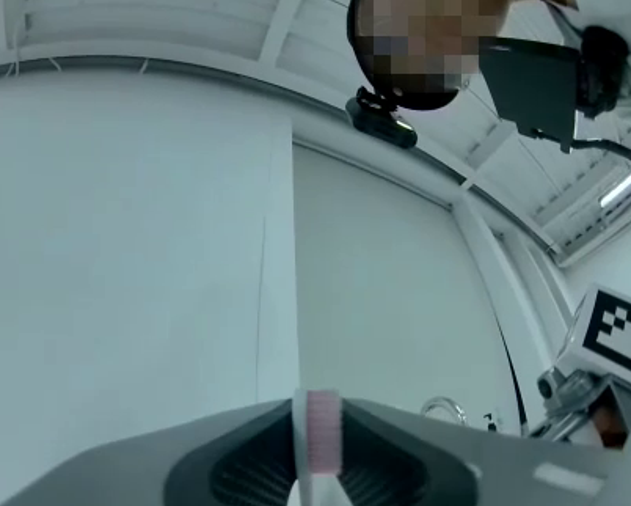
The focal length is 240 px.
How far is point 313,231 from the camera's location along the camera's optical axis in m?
1.058

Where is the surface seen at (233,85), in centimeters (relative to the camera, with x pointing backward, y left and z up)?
(-132.8, 50.9, 106.1)

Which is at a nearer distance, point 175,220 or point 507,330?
point 175,220

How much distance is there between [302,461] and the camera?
0.266 ft

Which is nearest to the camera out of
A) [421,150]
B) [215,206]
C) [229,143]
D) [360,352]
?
[215,206]

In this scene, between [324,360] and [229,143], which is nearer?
[324,360]

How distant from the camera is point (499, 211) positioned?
7.051 ft

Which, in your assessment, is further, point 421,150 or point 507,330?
point 421,150

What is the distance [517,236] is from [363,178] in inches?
76.46

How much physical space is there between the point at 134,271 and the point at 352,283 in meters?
0.762

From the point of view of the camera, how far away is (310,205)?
1161 mm

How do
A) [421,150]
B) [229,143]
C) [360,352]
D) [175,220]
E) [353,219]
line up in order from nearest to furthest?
[175,220] < [360,352] < [229,143] < [353,219] < [421,150]

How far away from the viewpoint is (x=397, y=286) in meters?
1.081

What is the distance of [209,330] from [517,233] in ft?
9.813

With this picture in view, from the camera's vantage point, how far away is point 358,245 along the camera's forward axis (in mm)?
1131

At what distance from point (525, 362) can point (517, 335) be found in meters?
0.187

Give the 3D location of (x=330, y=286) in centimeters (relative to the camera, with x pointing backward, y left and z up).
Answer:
(-90.9, -5.8, -13.0)

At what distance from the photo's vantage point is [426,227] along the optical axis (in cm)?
158.2

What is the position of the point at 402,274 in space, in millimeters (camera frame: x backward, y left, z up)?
(-1153, -441, -101)

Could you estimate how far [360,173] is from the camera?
160.4cm

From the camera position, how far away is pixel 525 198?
212.0 cm

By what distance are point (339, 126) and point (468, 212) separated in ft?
4.211

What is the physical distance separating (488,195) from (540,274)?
0.942m
